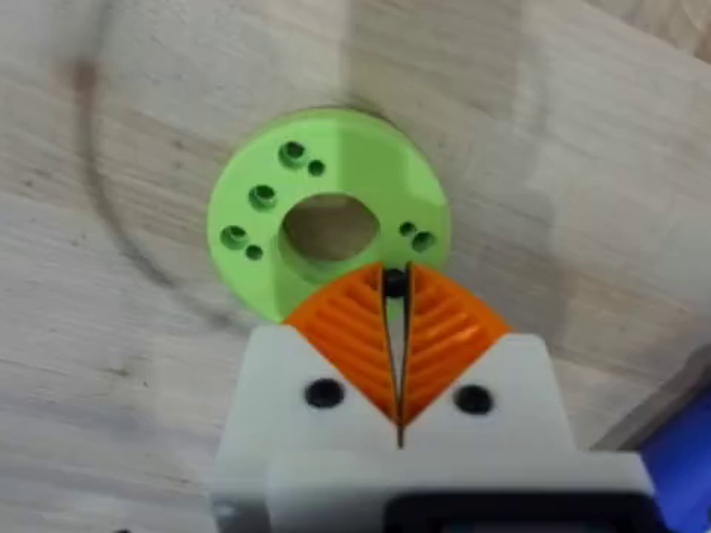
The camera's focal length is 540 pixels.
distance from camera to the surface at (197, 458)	27.8 centimetres.
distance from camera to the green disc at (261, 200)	19.4 centimetres.
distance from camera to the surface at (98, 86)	18.9 centimetres.
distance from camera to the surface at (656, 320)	24.6 centimetres.
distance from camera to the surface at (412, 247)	20.0 centimetres.
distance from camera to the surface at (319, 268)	21.6 centimetres.
